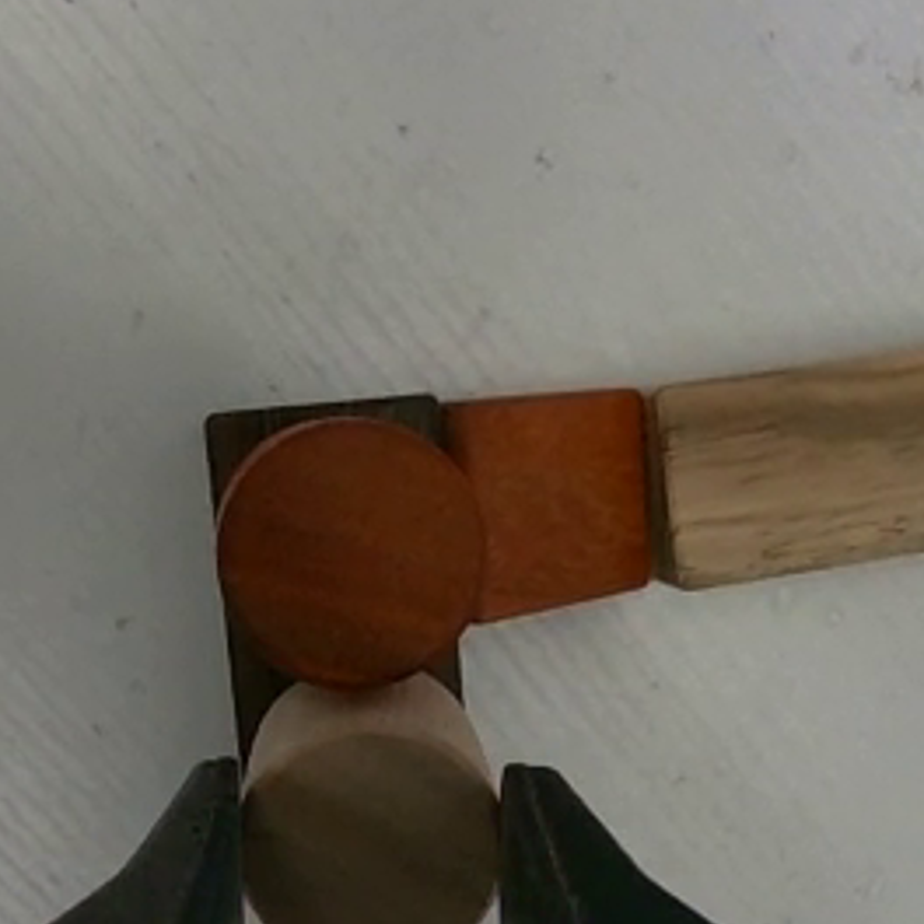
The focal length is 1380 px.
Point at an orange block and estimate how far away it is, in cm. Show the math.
Position in the image: (554, 460)
Edge pixels: (542, 398), (561, 604)
Size in pixels = sqrt((561 - 542)^2 + (604 - 398)^2) = 207 px
True size: about 2.9 cm
Distance = focal length * true size / size in pixels = 1380 * 2.9 / 207 = 19.3 cm
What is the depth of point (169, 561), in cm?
19.4
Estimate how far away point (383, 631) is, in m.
0.145
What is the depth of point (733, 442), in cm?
19.7
